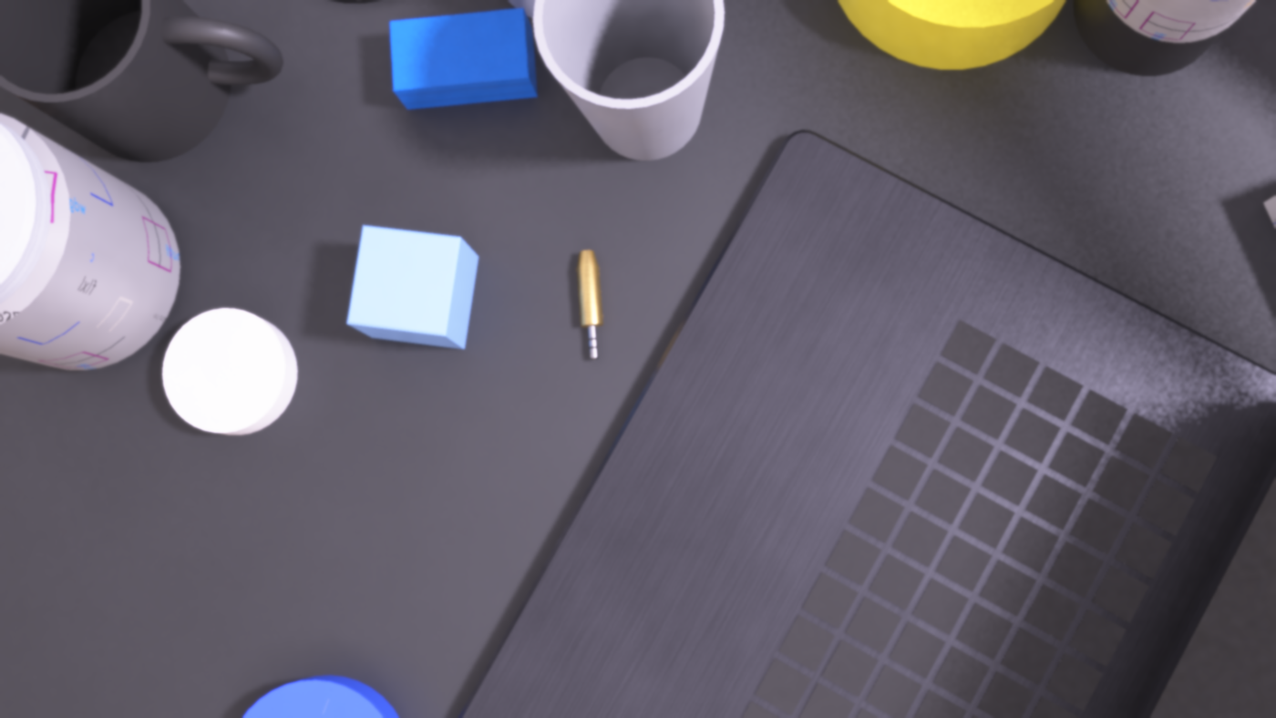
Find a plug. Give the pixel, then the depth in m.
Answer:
(590, 298), 0.562 m

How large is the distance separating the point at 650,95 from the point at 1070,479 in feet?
0.757

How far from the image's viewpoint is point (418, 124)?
58.6cm

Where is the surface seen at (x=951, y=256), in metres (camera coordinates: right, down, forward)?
(0.126, -0.041, 0.551)

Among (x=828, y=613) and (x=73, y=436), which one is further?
(x=73, y=436)

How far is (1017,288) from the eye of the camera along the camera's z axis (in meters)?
0.548

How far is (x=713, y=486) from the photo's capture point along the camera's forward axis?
54.6 cm

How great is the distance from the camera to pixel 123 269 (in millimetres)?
528

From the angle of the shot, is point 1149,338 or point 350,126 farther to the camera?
point 350,126

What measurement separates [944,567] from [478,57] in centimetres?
27.6

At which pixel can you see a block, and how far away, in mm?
[413, 287], 536 mm

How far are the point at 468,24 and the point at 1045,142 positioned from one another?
0.794ft

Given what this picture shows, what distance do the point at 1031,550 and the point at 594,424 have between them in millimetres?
180

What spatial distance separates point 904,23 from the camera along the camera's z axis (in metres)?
0.539

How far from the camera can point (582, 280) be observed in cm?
56.3

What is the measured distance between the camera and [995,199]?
1.853 feet

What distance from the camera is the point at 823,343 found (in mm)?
550

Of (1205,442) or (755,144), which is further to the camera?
(755,144)

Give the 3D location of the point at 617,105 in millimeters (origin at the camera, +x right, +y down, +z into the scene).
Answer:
(-7, -88, 475)
